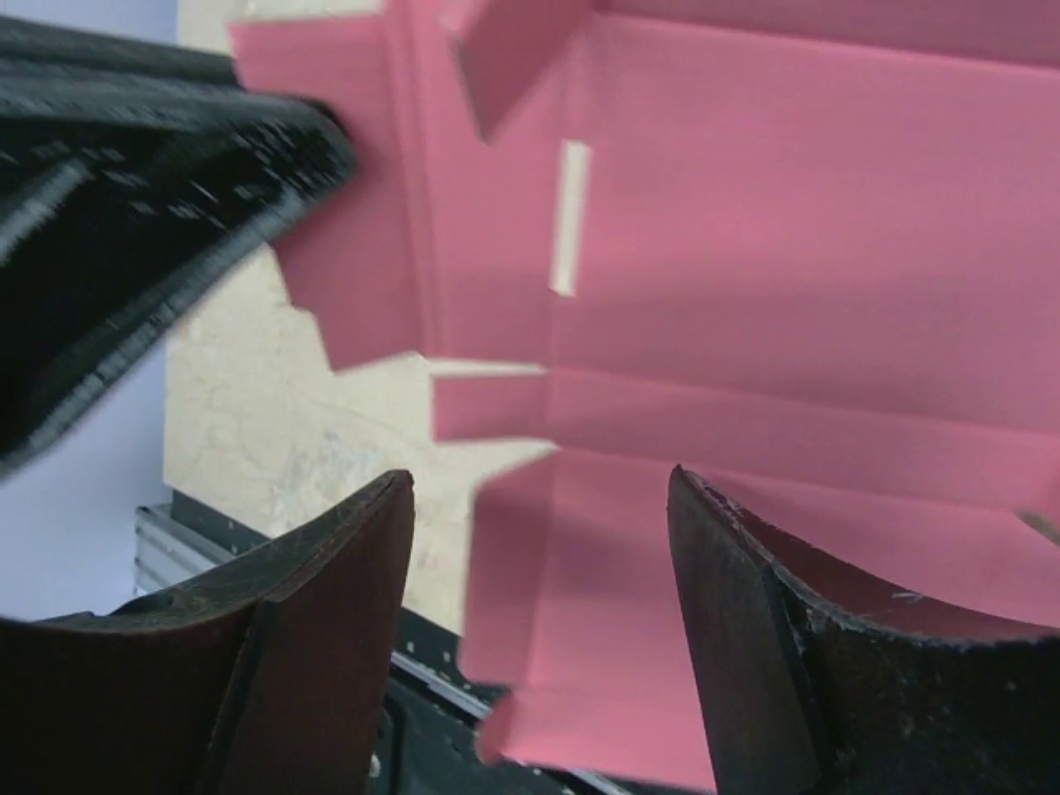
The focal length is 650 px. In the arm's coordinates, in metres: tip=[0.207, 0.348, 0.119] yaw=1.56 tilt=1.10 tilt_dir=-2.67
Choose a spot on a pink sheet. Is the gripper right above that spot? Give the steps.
Pink sheet: pixel (812, 318)
Where the gripper would land: (577, 482)
Error right in the image ≈ 0.055 m
Error up in the image ≈ 0.036 m
Image right, in the arm's axes = (cos(yaw), sin(yaw)) = (cos(1.56), sin(1.56)) = (0.011, 1.000)
Image up, in the arm's axes = (-sin(yaw), cos(yaw)) = (-1.000, 0.011)
Move = error right × image right + error up × image up = 0.055 × (0.011, 1.000) + 0.036 × (-1.000, 0.011) = (-0.035, 0.055) m
Goal = tip + move = (0.207, 0.348) + (-0.035, 0.055) = (0.172, 0.403) m
Distance to move = √((-0.035)² + 0.055²) = 0.065 m
Lined up (within 0.02 m)? 0.065 ≥ 0.02, so no
